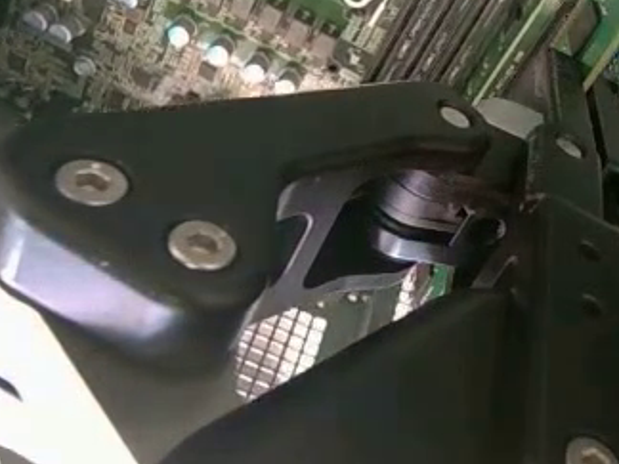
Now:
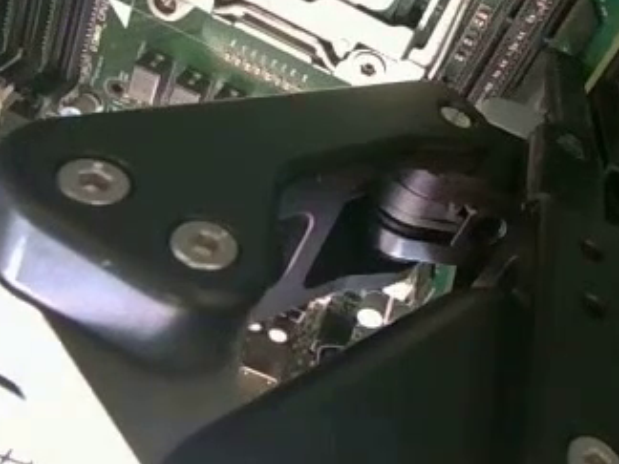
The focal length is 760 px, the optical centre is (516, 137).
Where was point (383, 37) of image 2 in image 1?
out of view
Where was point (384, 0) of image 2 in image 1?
out of view
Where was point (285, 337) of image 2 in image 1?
hidden
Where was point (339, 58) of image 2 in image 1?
out of view
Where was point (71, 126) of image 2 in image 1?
on the gripper
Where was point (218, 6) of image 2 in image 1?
out of view
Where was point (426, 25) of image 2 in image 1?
out of view
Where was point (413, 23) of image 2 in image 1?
out of view
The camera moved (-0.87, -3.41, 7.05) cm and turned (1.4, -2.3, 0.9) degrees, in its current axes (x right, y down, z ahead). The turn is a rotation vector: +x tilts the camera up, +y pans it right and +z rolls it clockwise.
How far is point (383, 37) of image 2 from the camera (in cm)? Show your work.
Same point in image 1: out of view, so can't triangulate
Depth ≈ 18.0 cm
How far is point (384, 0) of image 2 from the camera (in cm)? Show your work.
Same point in image 1: out of view, so can't triangulate
Depth ≈ 17.5 cm
